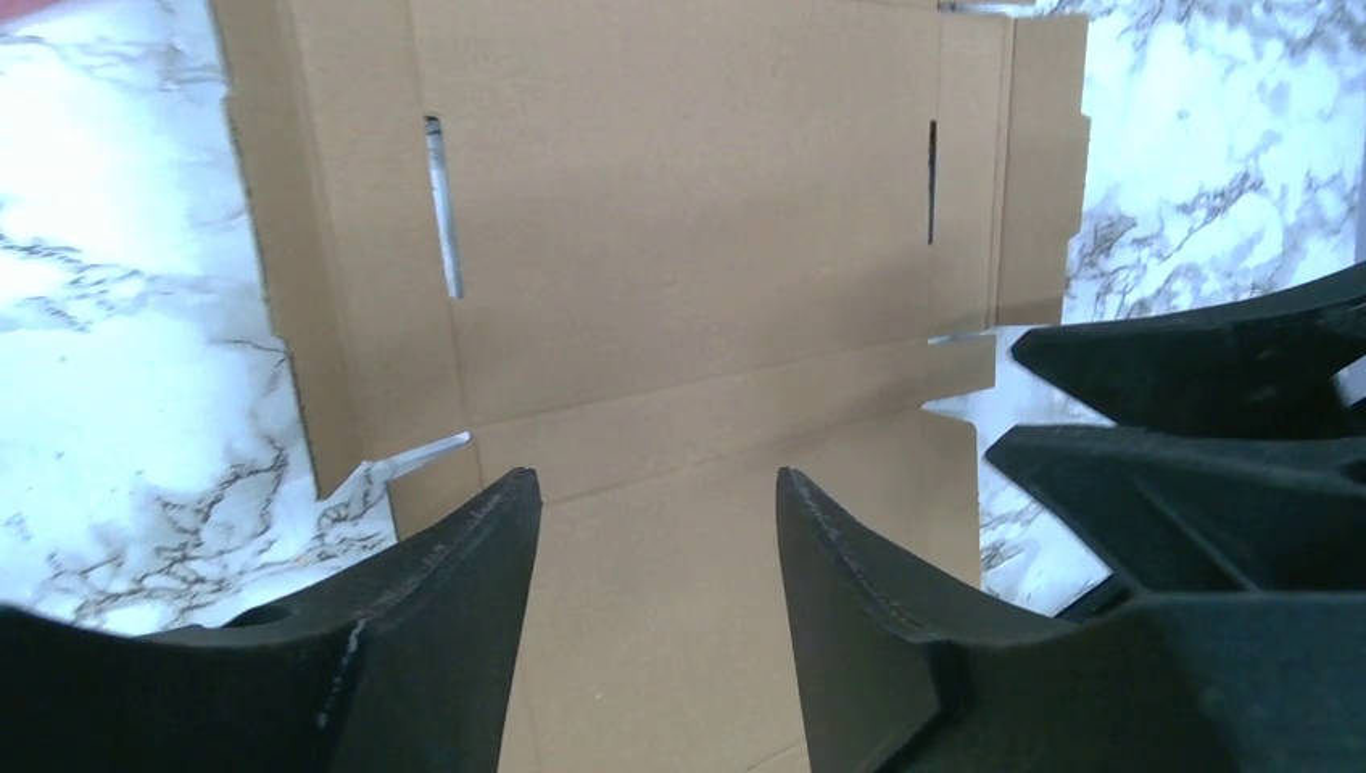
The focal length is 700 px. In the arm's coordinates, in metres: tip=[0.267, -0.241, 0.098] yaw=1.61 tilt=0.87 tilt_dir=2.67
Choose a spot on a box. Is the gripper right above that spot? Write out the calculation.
Box: pixel (765, 181)
Going straight down, the gripper lands at: (531, 422)
Error right in the image ≈ 0.087 m
Error up in the image ≈ 0.080 m
Image right, in the arm's axes = (cos(yaw), sin(yaw)) = (cos(1.61), sin(1.61)) = (-0.039, 0.999)
Image up, in the arm's axes = (-sin(yaw), cos(yaw)) = (-0.999, -0.039)
Move = error right × image right + error up × image up = 0.087 × (-0.039, 0.999) + 0.080 × (-0.999, -0.039) = (-0.083, 0.084) m
Target = tip + move = (0.267, -0.241) + (-0.083, 0.084) = (0.184, -0.157) m
Distance to move = √((-0.083)² + 0.084²) = 0.118 m
Lined up (within 0.02 m)? 0.118 ≥ 0.02, so no
